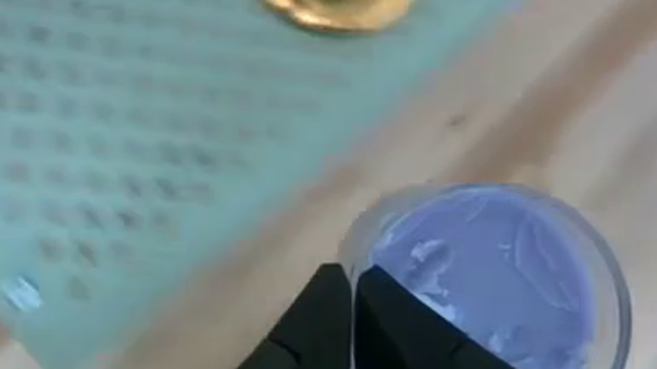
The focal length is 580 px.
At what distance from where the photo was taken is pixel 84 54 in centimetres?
18.4

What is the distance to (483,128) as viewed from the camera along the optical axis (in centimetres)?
41.4

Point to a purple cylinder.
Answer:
(492, 297)

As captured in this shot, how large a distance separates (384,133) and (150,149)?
22.3 centimetres

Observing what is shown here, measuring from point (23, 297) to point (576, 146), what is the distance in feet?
1.29

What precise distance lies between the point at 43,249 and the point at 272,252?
19.0 cm

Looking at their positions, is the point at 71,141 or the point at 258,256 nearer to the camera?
the point at 71,141

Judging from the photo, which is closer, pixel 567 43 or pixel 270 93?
pixel 270 93

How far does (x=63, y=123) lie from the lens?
178 millimetres

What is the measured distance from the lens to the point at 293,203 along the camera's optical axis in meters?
0.36

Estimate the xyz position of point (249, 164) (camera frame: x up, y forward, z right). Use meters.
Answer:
(0.007, 0.199, -0.028)

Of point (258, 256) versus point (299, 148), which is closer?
point (299, 148)

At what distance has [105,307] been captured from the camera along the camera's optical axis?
0.575 feet

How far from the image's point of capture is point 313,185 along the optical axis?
1.201 feet

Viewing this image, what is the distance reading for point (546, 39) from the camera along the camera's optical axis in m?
0.44

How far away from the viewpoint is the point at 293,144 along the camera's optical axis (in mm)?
205

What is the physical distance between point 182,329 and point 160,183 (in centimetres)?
16.6

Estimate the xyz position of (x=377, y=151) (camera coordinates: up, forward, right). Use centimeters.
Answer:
(2.1, 38.4, 3.1)
